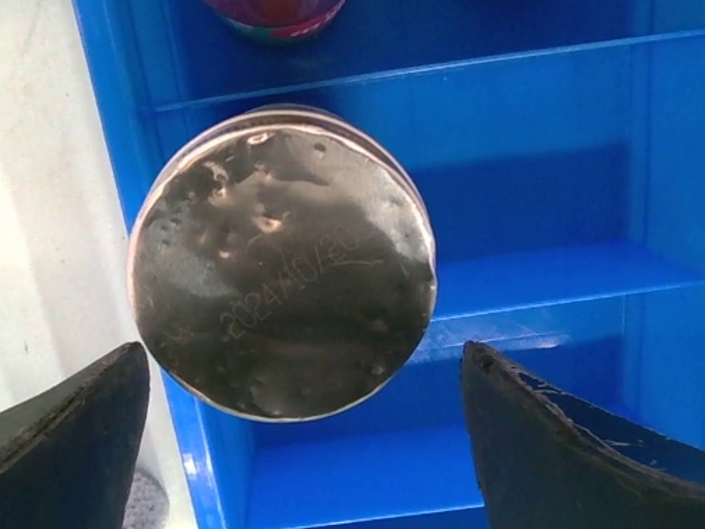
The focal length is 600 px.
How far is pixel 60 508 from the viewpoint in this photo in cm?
9.1

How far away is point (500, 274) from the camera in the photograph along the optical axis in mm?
245

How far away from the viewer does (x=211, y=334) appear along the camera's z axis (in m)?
0.109

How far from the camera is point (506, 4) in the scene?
0.239 m

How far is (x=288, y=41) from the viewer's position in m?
0.212

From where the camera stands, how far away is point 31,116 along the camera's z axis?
240 millimetres

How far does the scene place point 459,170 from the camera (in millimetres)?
257

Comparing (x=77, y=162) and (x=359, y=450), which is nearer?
(x=77, y=162)

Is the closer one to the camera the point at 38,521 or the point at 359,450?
the point at 38,521

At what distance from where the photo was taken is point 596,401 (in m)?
0.292

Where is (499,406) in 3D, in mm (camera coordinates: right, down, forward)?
(29, 28, 120)

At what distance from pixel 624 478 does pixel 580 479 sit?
0.52 inches

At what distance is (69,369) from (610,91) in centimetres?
26.7

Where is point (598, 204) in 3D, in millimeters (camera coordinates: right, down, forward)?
(105, -25, 265)

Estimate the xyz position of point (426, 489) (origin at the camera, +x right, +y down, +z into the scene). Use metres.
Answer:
(0.030, 0.093, 0.248)

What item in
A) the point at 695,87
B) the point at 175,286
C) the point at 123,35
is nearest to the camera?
the point at 175,286

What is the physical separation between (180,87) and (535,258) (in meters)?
0.160

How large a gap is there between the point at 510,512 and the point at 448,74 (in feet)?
0.588

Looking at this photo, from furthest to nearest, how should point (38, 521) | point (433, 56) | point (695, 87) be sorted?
1. point (433, 56)
2. point (695, 87)
3. point (38, 521)

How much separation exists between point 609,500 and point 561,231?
203mm

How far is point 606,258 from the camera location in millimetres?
247

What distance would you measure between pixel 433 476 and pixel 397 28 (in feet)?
0.604
